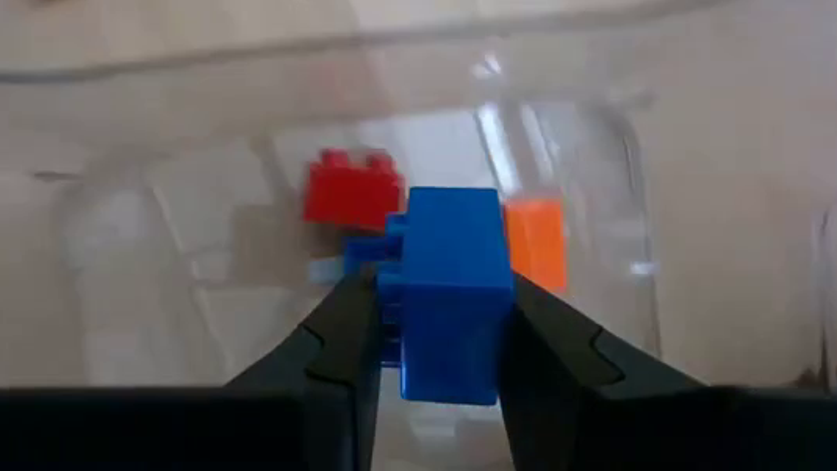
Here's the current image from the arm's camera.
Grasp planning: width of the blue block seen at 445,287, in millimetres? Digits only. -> 22
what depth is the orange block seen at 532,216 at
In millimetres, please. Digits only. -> 171
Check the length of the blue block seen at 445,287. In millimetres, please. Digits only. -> 43
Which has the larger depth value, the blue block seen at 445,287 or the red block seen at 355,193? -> red block
